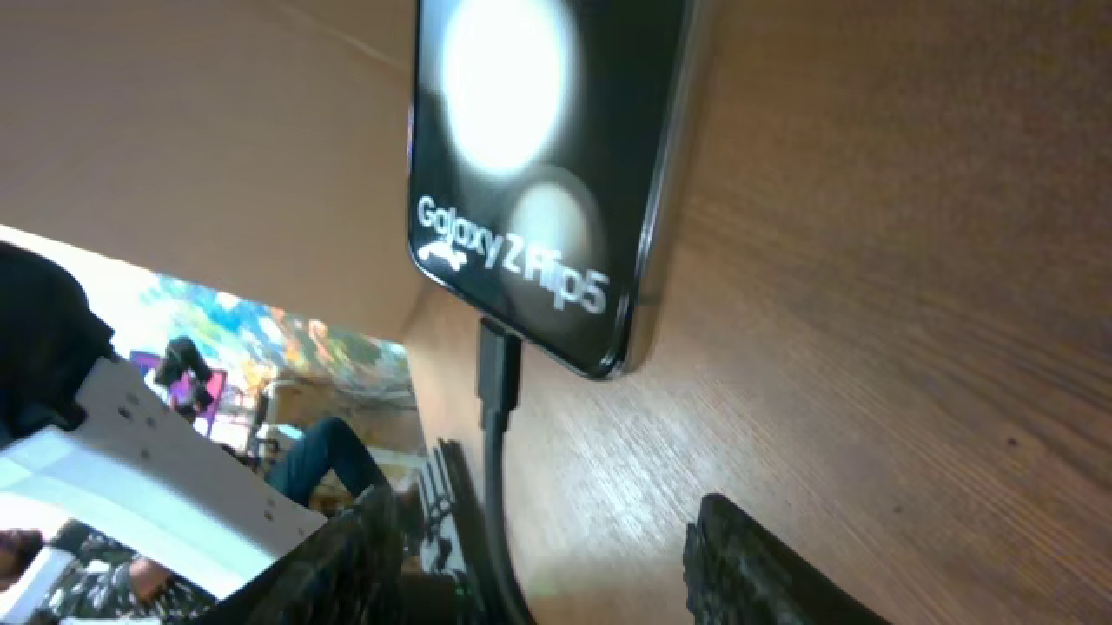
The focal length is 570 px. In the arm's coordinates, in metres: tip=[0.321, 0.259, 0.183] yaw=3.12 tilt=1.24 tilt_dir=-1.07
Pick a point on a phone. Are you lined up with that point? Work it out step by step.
Phone: at (553, 78)
Spot straight below the gripper: (1026, 585)
Offset right in the image ≈ 0.035 m, ignoring height (the point only appears left of the landing spot because of the viewpoint)
Offset up in the image ≈ 0.059 m
Image right, in the arm's axes = (cos(yaw), sin(yaw)) = (cos(3.12), sin(3.12)) = (-1.000, 0.022)
Image up, in the arm's axes = (-sin(yaw), cos(yaw)) = (-0.022, -1.000)
Move = offset right × image right + offset up × image up = 0.035 × (-1.000, 0.022) + 0.059 × (-0.022, -1.000) = (-0.036, -0.058) m
Target = tip + move = (0.321, 0.259) + (-0.036, -0.058) = (0.285, 0.201) m
Length of the move = √((-0.036)² + (-0.058)²) = 0.068 m
Lined up (within 0.02 m)? 0.068 ≥ 0.02, so no
